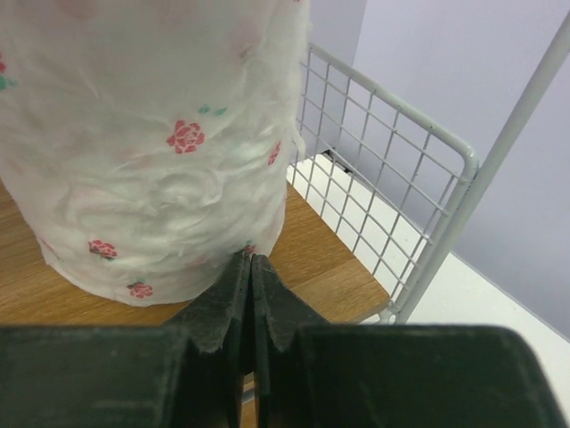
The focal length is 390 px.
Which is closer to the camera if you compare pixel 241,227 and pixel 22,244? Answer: pixel 241,227
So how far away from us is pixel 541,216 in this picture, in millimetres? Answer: 447 mm
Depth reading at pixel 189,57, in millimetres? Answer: 82 mm
